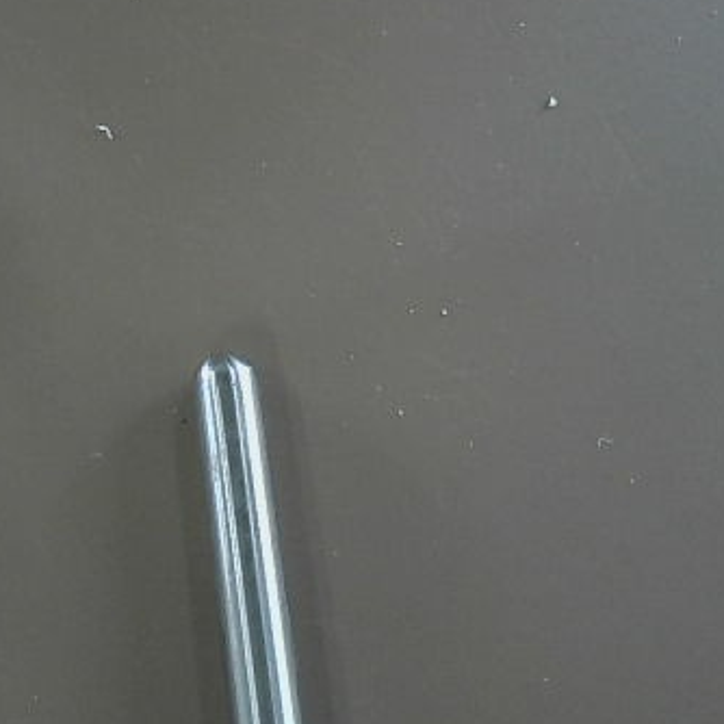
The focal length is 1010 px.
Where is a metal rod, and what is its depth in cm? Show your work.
Location: (228, 399)
Opposite edges: (218, 556), (278, 549)
Size in the image = √((278 - 218)² + (556 - 549)²) = 60 px
Real size ≈ 2.1 cm
Distance from the camera = focal length · real size / size in the image = 1010 · 2.1 / 60 = 35.4 cm
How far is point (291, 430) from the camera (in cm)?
37.0
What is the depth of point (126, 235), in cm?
38.5
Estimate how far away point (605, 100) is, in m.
0.405
